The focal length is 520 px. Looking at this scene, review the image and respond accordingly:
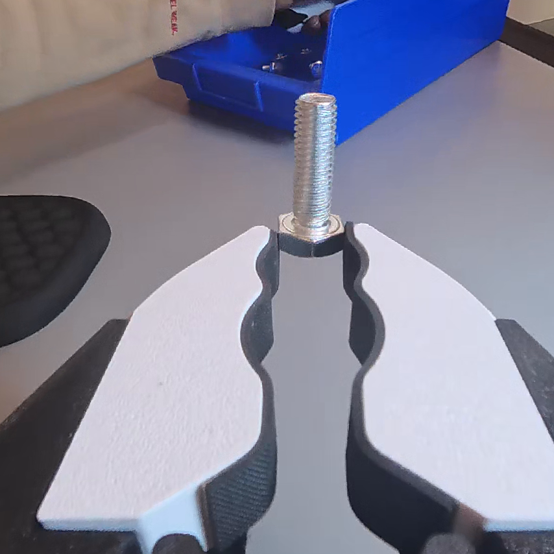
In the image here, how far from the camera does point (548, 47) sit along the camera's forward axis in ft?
1.572

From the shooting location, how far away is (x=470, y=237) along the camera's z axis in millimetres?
295

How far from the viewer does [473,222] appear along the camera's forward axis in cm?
30.5

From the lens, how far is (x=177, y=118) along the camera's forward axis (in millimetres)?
478

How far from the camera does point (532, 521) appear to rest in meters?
0.062

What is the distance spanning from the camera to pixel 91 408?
80 millimetres
